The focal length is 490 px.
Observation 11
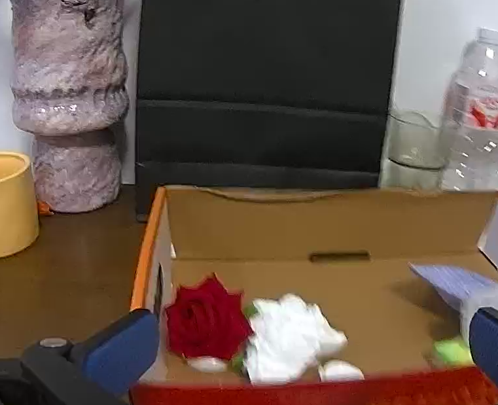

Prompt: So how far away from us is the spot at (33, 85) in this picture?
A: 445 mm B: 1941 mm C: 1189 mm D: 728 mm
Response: A

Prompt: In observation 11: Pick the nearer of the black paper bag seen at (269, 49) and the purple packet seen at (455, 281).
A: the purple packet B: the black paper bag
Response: A

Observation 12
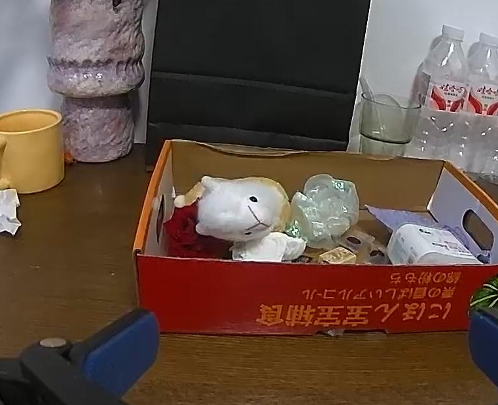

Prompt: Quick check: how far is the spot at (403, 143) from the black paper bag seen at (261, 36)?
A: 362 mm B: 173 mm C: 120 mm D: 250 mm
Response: D

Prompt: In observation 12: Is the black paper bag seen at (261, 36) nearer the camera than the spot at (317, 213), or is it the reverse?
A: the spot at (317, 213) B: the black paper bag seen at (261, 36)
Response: A

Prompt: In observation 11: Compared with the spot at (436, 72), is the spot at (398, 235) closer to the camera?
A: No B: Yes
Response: B

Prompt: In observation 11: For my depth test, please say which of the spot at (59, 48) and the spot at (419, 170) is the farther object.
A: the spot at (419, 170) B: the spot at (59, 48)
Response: A

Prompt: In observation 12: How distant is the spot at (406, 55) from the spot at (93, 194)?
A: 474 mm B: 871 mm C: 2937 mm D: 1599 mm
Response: A

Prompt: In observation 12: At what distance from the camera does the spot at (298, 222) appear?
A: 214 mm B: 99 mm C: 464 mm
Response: C

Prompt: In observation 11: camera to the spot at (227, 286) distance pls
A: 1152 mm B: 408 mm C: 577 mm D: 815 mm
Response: B

